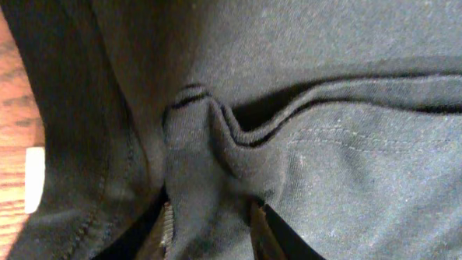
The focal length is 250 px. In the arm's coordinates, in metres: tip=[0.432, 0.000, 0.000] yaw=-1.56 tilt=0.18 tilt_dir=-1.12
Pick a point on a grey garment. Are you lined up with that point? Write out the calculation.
Grey garment: at (350, 162)
Going straight down, the gripper lands at: (209, 202)
Gap right in the picture ~ 0.056 m
Gap up in the picture ~ 0.014 m
Picture right, in the arm's axes = (cos(yaw), sin(yaw)) = (cos(-1.56), sin(-1.56)) = (0.011, -1.000)
Picture up, in the arm's axes = (-sin(yaw), cos(yaw)) = (1.000, 0.011)
Move = gap right * picture right + gap up * picture up = 0.056 * (0.011, -1.000) + 0.014 * (1.000, 0.011) = (0.015, -0.056) m
Goal = tip + move = (0.432, 0.000) + (0.015, -0.056) = (0.447, -0.056) m
Length of the move = sqrt(0.015**2 + (-0.056)**2) = 0.058 m
Lined up (within 0.02 m)? 0.058 >= 0.02, so no
